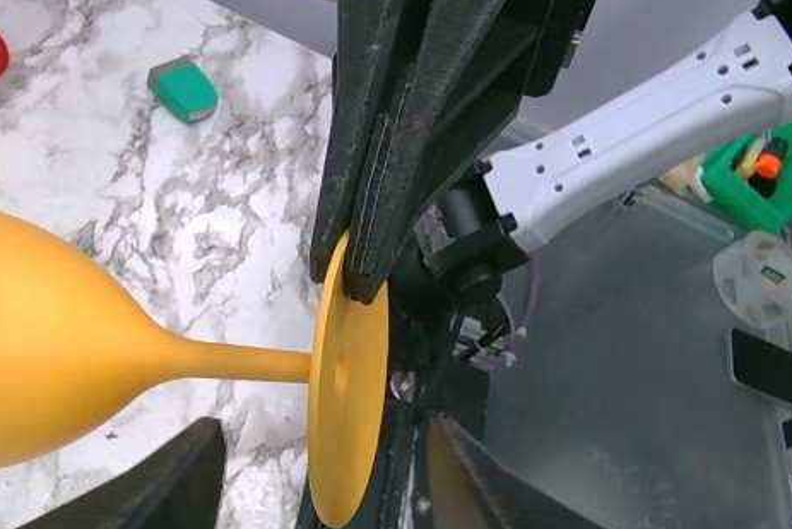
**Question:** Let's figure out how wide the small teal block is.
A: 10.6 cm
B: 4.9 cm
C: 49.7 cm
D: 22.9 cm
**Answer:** B: 4.9 cm

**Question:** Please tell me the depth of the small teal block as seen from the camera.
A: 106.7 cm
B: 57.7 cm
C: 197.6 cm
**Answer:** B: 57.7 cm

